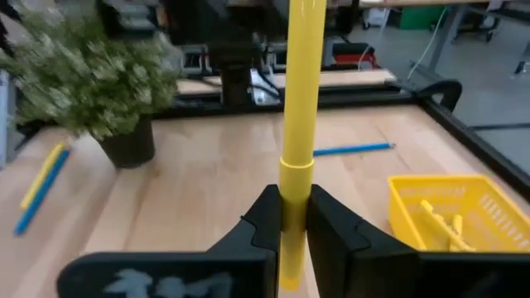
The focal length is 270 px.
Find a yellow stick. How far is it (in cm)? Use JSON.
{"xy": [296, 183], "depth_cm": 9.3}
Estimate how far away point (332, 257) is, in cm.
7.1
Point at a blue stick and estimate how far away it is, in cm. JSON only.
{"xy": [28, 215], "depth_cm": 32.7}
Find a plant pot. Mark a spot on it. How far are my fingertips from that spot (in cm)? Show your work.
Where the fingertips would meet: pixel (292, 194), depth ≈ 10.9 cm
Plant pot: pixel (127, 148), depth ≈ 36.7 cm
Forward = object depth - fingertip depth = 36.7 - 10.9 = 25.8 cm
Right of the fingertips ≈ -20.3 cm
Down from the fingertips ≈ -2.0 cm
Distance = sqrt(forward^2 + right^2 + down^2) = sqrt(25.8^2 + (-20.3)^2 + (-2.0)^2) = 32.9 cm
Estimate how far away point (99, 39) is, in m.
0.283
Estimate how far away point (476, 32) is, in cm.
408.8
